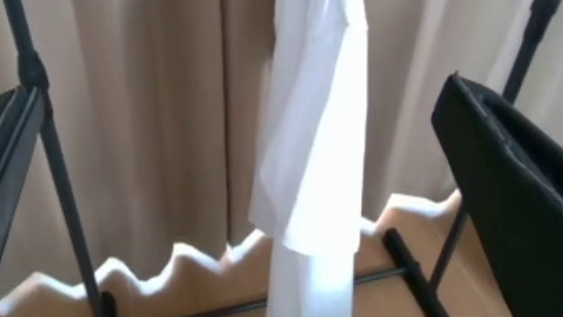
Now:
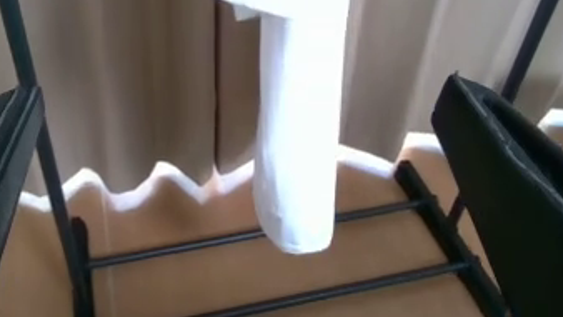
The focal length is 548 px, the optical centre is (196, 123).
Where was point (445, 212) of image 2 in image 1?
[427, 278]
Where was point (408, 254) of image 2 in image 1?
out of view
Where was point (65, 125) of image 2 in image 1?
[95, 218]
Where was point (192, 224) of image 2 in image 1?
[208, 297]
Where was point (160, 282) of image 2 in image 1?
out of view
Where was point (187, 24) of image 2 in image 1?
[196, 138]
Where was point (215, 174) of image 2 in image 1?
[227, 247]
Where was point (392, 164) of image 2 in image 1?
[381, 229]
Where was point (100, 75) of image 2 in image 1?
[124, 183]
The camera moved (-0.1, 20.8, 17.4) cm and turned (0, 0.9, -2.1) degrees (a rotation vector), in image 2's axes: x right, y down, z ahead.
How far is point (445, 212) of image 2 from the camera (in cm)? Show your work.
Same point in image 1: (427, 278)
Lens distortion: small
Without the rotation = (427, 278) rotated by (0, -0.9, 2.1) degrees = (411, 285)
Shift in y = 285 - 212 = 73 px
Pixels from centre = 285 - 123 = 162 px
Depth = (focal length * move down - pixels from centre * move ahead) / shift = (548 * 20.8 - 162 * 17.4) / 73 = (11398.4 - 2818.8) / 73 = 8579.6 / 73 = 117.5 cm
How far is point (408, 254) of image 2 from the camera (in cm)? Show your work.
Same point in image 1: out of view, so can't triangulate
Estimated depth ~ 111.5 cm
